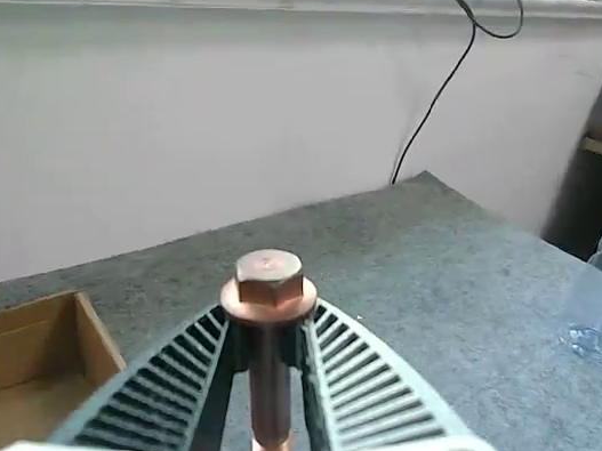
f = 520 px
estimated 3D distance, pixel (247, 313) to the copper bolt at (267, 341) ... 0.3 in
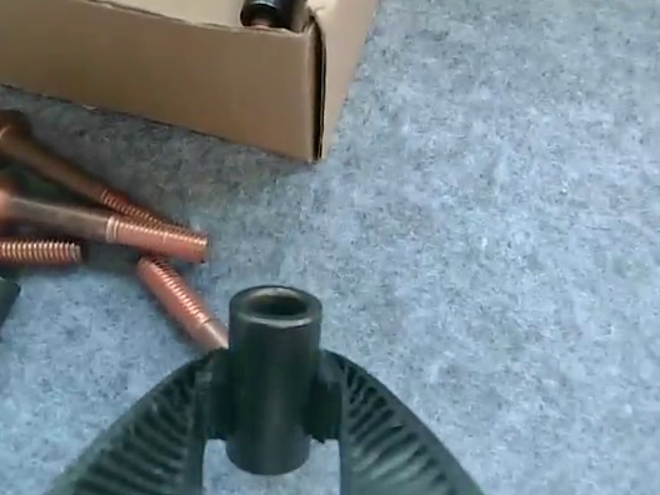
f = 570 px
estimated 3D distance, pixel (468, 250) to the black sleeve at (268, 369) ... 3.5 in
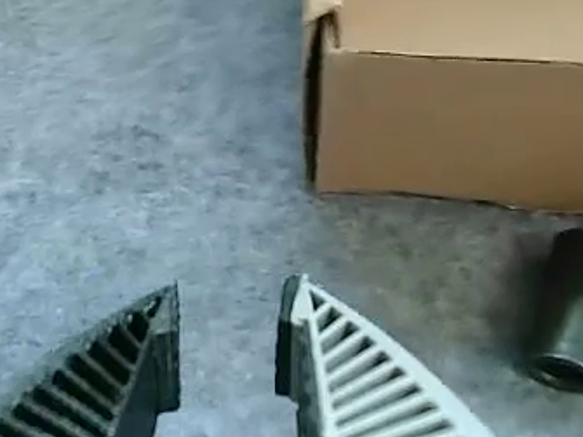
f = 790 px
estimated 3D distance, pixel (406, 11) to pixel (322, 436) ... 6.0 in
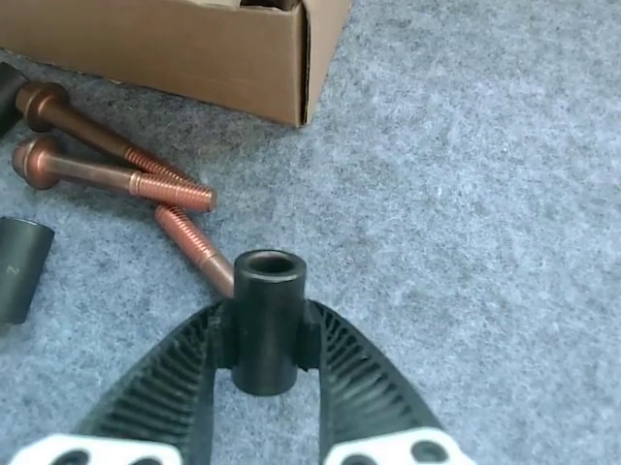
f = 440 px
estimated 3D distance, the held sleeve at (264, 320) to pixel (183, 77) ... 3.9 in
